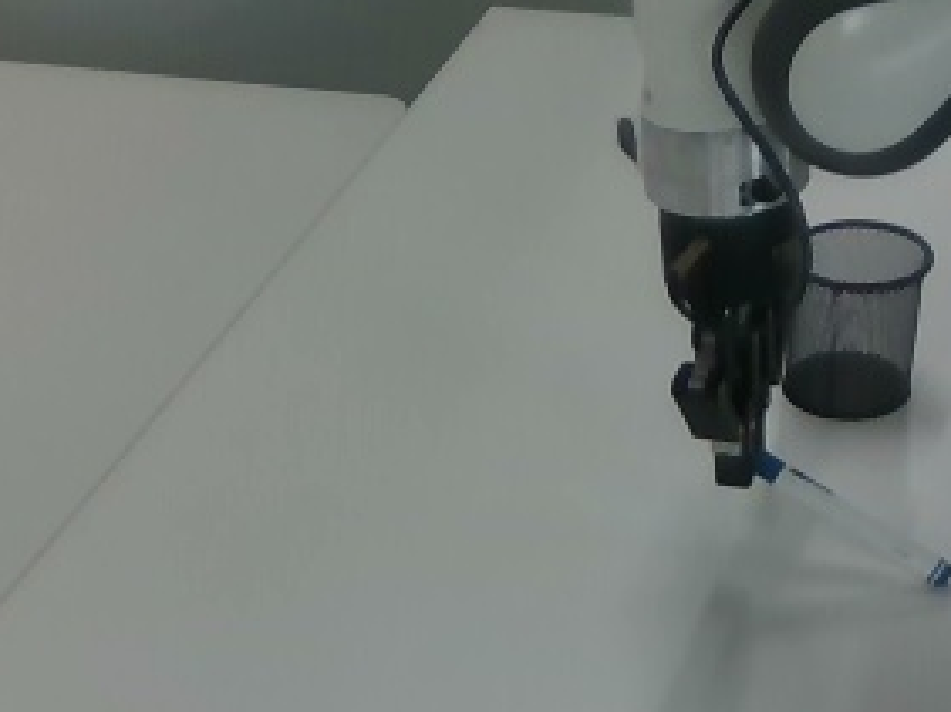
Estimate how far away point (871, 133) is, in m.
0.922
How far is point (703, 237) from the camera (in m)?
1.086
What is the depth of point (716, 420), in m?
1.119
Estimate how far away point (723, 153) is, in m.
1.042
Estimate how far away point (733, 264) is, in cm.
108.2
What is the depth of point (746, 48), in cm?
101.4
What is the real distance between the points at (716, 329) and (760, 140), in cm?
11.0
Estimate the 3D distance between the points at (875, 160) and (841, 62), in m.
0.053
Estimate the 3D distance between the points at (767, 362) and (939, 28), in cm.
28.7
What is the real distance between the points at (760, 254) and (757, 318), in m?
0.065
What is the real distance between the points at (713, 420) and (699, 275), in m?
0.081
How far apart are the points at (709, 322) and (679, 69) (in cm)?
14.2
